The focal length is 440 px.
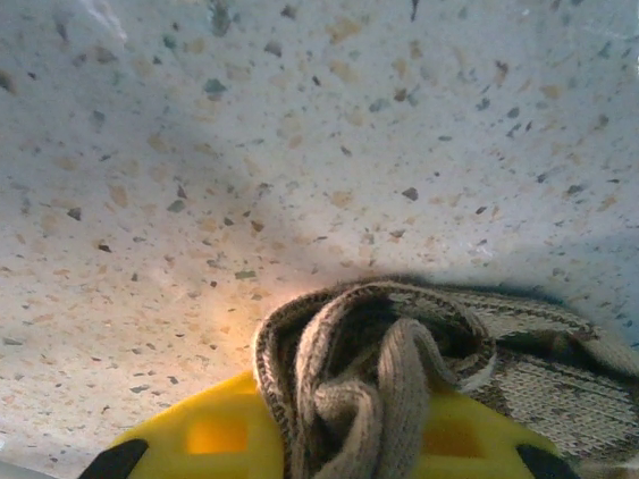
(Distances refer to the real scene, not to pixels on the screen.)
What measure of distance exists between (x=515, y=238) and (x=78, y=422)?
0.414 ft

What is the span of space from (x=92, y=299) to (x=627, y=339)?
0.129 m

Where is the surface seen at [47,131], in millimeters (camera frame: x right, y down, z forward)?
(-39, -15, 62)

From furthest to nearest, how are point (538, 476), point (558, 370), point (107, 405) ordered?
1. point (107, 405)
2. point (558, 370)
3. point (538, 476)

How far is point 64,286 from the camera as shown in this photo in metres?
0.085

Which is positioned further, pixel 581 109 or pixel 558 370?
pixel 558 370

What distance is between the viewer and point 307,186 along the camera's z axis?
72 mm

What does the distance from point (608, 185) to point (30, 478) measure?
0.640 feet

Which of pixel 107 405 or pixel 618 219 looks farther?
pixel 107 405

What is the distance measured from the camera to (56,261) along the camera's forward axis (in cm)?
8.0

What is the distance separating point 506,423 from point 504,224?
3.4 cm

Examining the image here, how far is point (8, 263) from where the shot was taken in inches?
3.15

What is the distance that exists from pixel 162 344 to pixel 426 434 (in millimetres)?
61

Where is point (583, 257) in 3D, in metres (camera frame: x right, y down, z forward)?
(0.054, 0.004, 0.089)

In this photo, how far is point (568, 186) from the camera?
7.5 cm

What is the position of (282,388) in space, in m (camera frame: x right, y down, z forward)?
(-0.007, 0.027, 0.079)

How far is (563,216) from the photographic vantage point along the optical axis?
0.263ft

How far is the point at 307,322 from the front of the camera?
3.48 inches

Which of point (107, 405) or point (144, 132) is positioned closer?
point (144, 132)

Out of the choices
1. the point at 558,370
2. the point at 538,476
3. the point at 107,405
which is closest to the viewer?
the point at 538,476

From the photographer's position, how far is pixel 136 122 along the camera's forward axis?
0.203ft

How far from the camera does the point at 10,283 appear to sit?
8.4cm
